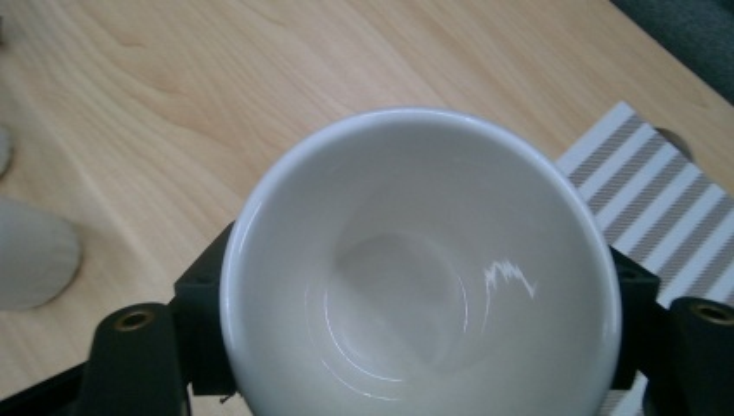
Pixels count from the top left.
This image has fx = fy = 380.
Question: Tell me the distance between pixel 537,311 and pixel 61,345. [centimeters] Format: JSON
Answer: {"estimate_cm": 27.2}

Question: How far is the white cup located at 421,259 from where the picture was taken? [centimeters] Format: JSON
Answer: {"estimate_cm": 10.9}

Question: Report the depth value at pixel 170,92. [centimeters] Format: JSON
Answer: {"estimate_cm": 27.8}

Question: What distance is pixel 352,361 from the camera at? [centimeters] Format: JSON
Answer: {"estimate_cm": 9.5}

Question: distance from camera to pixel 227,274? [centimeters] Format: JSON
Answer: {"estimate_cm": 7.1}

Question: Check whether the distance from the camera to pixel 537,311 exceeds 3.5 centimeters. Format: JSON
Answer: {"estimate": true}

Question: Find the distance between pixel 61,345 and the camera. [centimeters] Format: JSON
Answer: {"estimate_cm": 22.6}

